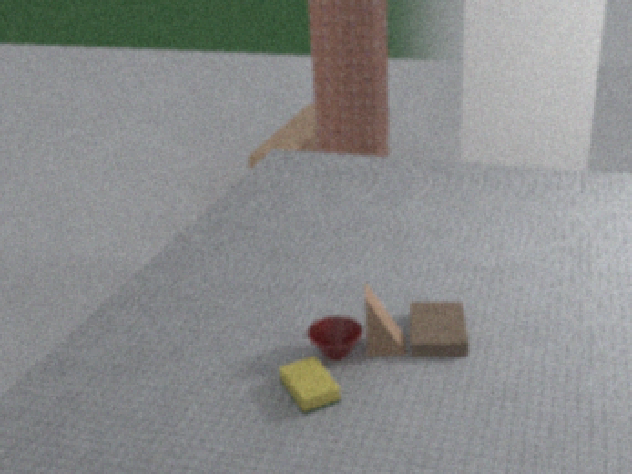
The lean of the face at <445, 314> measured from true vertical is 90°.
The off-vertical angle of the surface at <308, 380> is 90°.
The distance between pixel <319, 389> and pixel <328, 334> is 144mm.
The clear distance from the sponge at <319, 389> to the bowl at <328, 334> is 14mm.
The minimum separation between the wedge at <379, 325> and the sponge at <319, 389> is 83mm.
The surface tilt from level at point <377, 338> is 90°.
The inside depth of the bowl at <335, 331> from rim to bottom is 39mm.
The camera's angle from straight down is 64°.
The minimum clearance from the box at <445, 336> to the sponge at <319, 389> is 141mm.
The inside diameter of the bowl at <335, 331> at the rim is 83mm.
